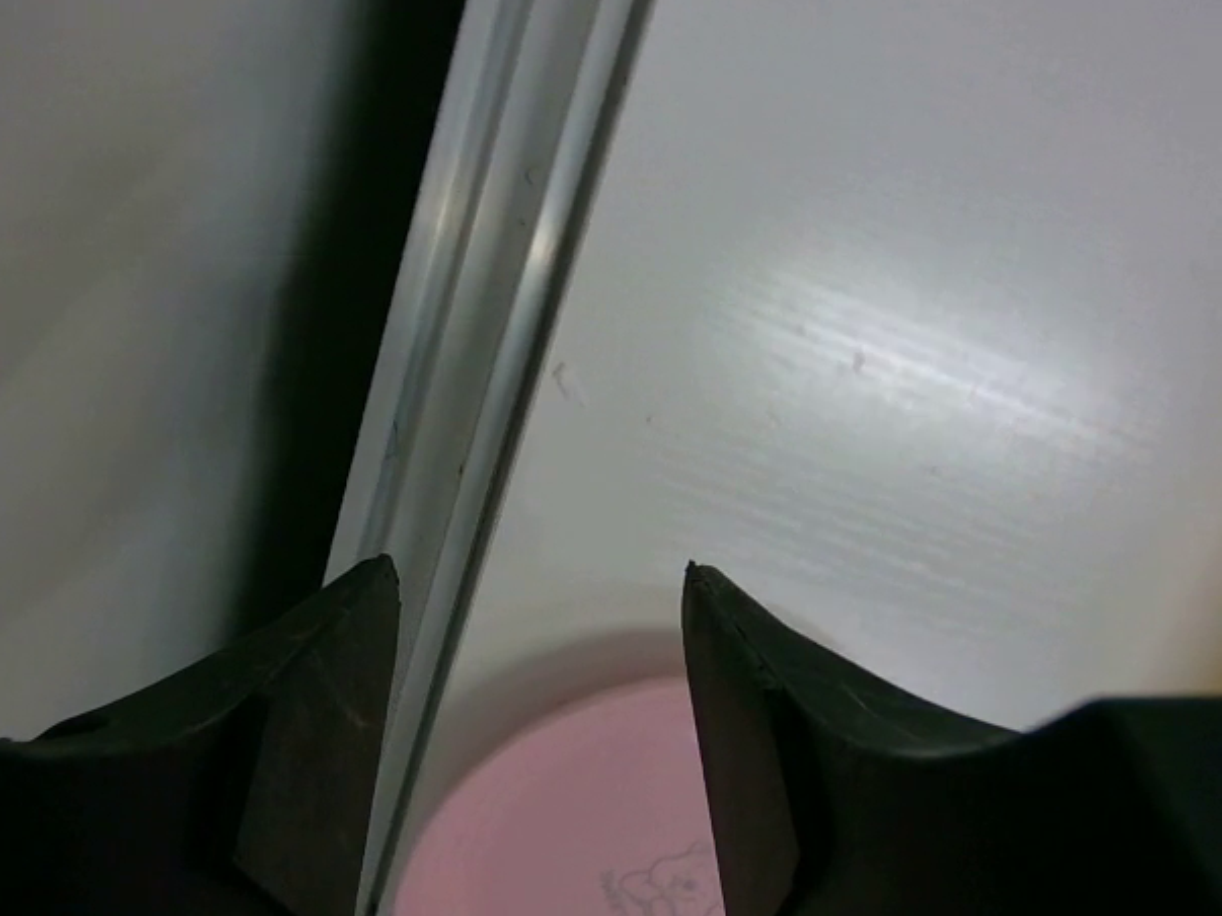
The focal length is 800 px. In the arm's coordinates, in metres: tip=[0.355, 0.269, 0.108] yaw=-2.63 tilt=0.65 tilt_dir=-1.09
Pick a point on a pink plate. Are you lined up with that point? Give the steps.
Pink plate: pixel (566, 858)
Where the gripper would land if lowered vertically: (549, 474)
Offset right in the image ≈ 0.004 m
Offset up in the image ≈ -0.142 m
Image right, in the arm's axes = (cos(yaw), sin(yaw)) = (cos(-2.63), sin(-2.63)) = (-0.872, -0.490)
Image up, in the arm's axes = (-sin(yaw), cos(yaw)) = (0.490, -0.872)
Move = offset right × image right + offset up × image up = 0.004 × (-0.872, -0.490) + (-0.142) × (0.490, -0.872) = (-0.073, 0.122) m
Target = tip + move = (0.355, 0.269) + (-0.073, 0.122) = (0.282, 0.391) m
Distance to move = √((-0.073)² + 0.122²) = 0.142 m
Lined up (within 0.02 m)? 0.142 ≥ 0.02, so no
